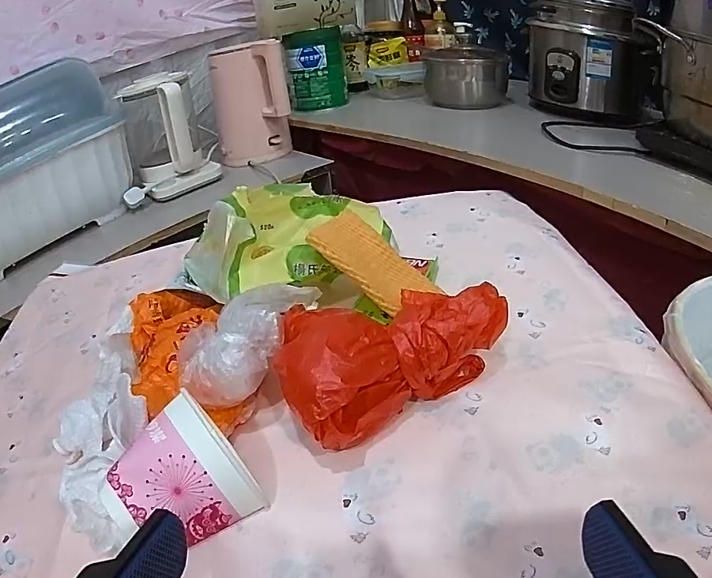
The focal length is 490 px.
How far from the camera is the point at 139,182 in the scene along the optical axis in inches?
34.14

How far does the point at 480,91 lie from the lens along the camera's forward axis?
89.8 cm

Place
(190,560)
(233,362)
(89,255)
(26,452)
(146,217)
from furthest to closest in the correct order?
(146,217) > (89,255) > (26,452) > (233,362) > (190,560)

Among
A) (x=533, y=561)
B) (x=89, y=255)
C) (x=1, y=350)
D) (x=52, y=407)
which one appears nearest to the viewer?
(x=533, y=561)

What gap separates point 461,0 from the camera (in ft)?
3.951

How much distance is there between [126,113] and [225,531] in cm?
77.6

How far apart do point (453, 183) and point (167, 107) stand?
0.503 m

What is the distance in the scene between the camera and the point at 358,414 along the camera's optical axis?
28.1cm

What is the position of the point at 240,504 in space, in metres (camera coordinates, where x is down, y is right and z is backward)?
(0.123, -0.069, -0.256)

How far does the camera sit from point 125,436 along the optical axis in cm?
27.9

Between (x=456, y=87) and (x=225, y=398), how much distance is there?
816 millimetres

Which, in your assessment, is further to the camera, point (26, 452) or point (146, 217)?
point (146, 217)

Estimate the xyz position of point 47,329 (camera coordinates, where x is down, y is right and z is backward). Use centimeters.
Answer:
(3.4, -36.6, -49.1)

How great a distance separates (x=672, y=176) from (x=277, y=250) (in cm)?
57.0

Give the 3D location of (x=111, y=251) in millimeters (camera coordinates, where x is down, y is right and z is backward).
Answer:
(-70, -380, -692)

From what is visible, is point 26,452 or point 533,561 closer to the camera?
point 533,561

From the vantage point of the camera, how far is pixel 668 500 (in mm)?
227

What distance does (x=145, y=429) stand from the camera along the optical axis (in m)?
0.265

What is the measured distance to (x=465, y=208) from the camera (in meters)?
0.576

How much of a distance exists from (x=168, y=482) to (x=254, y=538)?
6.0 cm

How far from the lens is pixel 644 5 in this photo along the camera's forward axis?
56.4 centimetres

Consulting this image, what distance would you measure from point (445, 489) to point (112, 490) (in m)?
0.199

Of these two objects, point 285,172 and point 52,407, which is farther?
point 285,172
